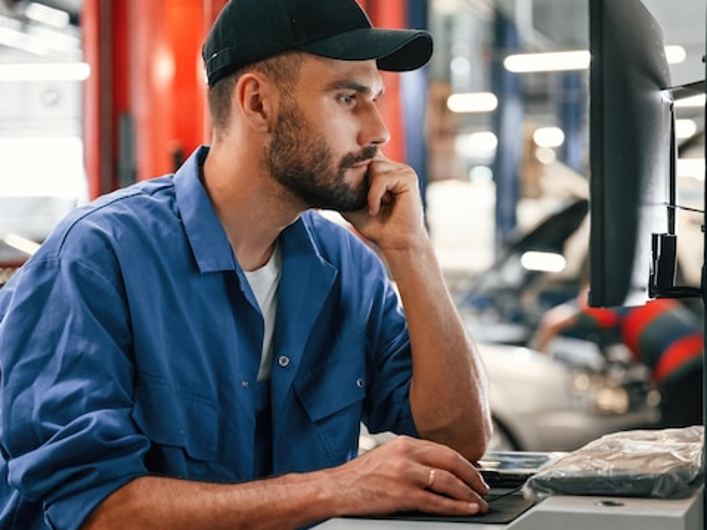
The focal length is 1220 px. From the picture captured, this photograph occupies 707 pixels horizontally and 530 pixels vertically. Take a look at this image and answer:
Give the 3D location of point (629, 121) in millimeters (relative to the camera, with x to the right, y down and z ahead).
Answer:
(283, -147, 1242)

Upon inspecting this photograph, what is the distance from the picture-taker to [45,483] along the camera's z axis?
1362mm

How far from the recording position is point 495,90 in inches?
233

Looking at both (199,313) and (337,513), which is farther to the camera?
(199,313)

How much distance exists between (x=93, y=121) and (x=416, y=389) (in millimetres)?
2153

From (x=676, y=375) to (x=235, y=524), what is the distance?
4.12m

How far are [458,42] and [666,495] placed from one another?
482 cm

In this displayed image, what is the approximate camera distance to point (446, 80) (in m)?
5.80

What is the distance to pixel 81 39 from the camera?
3785 millimetres

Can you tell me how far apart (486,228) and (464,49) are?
0.87m

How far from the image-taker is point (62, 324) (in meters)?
1.46

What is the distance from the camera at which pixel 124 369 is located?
1.48 meters

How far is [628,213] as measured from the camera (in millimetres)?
1240

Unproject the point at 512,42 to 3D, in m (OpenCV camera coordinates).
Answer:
(0.78, -1.09, 5.95)

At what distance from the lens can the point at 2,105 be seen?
4090 millimetres

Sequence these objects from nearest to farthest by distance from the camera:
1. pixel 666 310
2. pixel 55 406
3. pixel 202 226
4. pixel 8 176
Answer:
pixel 55 406, pixel 202 226, pixel 8 176, pixel 666 310

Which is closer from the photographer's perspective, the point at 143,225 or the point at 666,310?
the point at 143,225

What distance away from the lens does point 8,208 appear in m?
4.36

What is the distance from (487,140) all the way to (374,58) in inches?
169

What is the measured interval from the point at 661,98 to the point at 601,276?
357mm

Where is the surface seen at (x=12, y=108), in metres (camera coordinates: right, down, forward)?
(-1.14, -0.52, 4.12)

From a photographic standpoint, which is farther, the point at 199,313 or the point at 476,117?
the point at 476,117

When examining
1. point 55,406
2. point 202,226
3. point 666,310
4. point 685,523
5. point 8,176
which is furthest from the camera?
point 666,310
